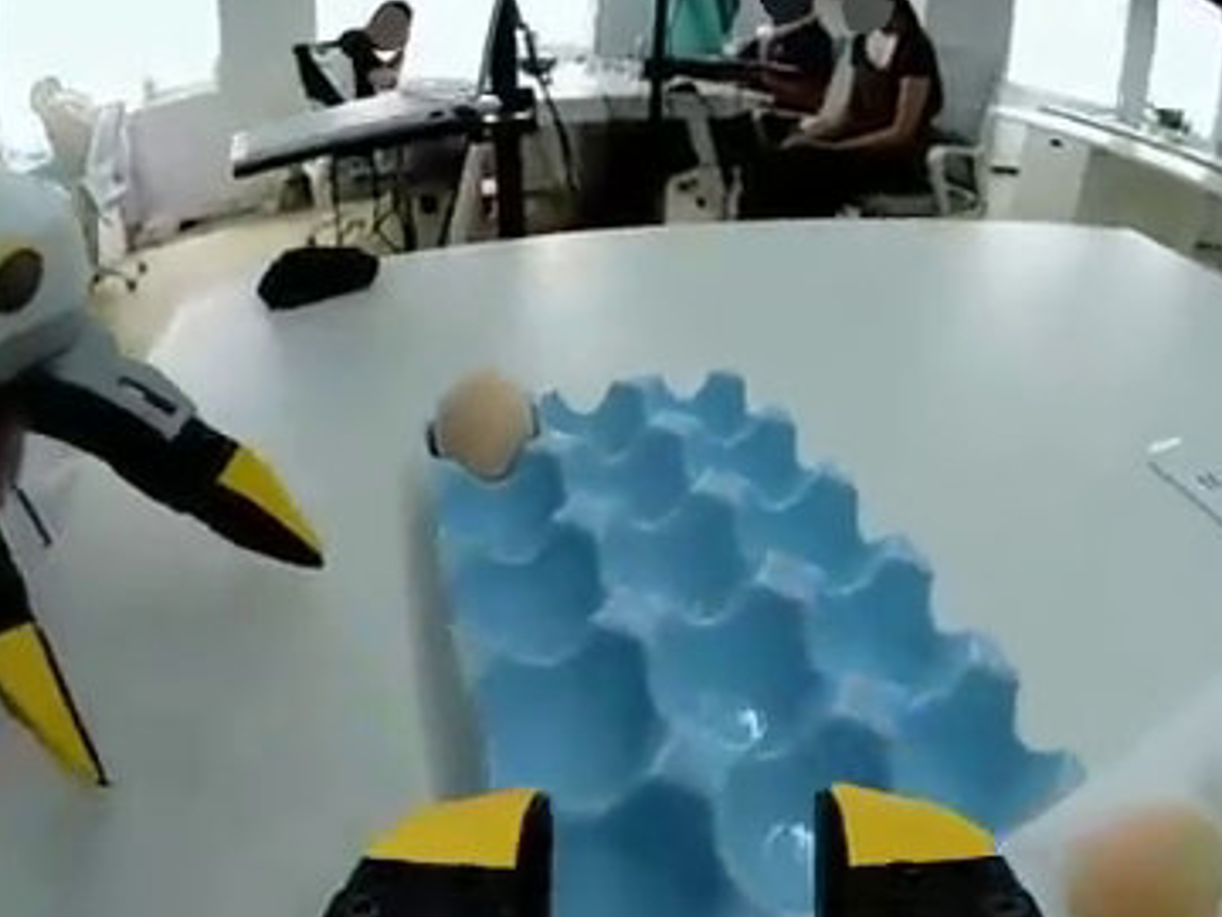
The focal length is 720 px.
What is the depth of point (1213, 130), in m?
4.957
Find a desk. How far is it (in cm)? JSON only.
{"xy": [941, 351], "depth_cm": 44.0}
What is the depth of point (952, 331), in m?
0.474
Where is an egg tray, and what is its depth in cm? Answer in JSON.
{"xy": [704, 623], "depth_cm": 20.3}
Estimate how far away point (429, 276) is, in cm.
52.1
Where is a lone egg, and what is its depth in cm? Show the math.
Pixel: (483, 426)
Endpoints: (456, 465), (514, 382)
Size in pixels = √((514 - 456)² + (465 - 382)²) = 101 px
Actual size ≈ 3.9 cm
Distance from the camera = focal length · actual size / size in pixels = 720 · 3.9 / 101 = 27.8 cm
